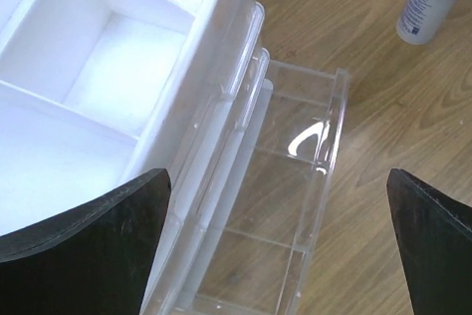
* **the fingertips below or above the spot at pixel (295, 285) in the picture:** above
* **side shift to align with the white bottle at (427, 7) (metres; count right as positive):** 0.13
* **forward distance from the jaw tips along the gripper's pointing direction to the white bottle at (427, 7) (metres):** 0.24
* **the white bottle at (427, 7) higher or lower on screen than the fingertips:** higher
